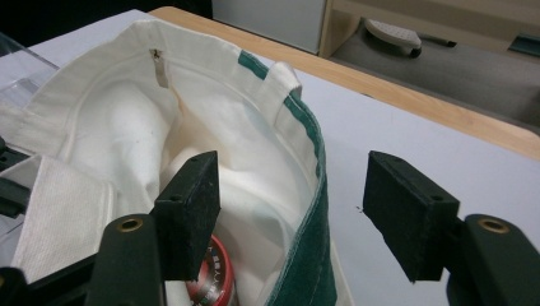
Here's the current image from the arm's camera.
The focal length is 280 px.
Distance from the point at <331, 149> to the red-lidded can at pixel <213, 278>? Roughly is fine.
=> 22 centimetres.
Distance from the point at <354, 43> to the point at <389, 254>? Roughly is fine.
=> 178 centimetres.
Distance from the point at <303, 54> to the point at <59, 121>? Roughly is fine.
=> 44 centimetres.
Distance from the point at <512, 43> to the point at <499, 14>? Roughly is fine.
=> 13 centimetres.
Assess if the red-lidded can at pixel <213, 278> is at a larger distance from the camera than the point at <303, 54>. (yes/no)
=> No.
